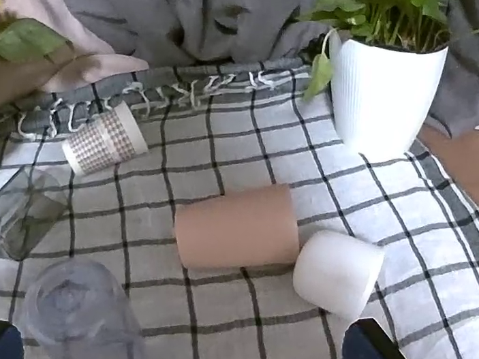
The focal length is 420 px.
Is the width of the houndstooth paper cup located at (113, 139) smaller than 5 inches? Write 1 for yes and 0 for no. 1
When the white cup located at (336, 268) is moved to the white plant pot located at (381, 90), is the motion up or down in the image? Up.
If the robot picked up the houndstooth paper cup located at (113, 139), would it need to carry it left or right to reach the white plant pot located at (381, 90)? Right.
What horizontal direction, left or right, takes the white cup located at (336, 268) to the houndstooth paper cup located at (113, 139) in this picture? Left.
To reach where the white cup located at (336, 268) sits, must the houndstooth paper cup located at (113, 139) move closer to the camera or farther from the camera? Closer.
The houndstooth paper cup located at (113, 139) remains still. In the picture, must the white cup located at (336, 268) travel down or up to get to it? Up.
